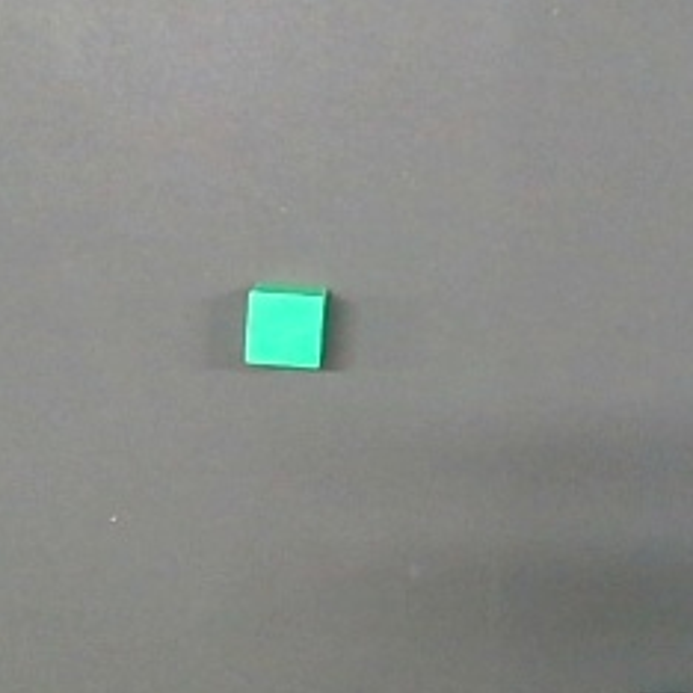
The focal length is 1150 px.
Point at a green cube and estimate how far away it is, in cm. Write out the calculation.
Position in the image: (288, 330)
Endpoints: (283, 367), (289, 284)
Size in pixels = √((289 - 283)² + (367 - 284)²) = 83 px
Real size ≈ 4.2 cm
Distance from the camera = focal length × real size / size in pixels = 1150 × 4.2 / 83 = 58.2 cm
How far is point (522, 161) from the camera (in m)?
0.573
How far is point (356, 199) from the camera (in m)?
0.577
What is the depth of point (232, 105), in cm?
57.0
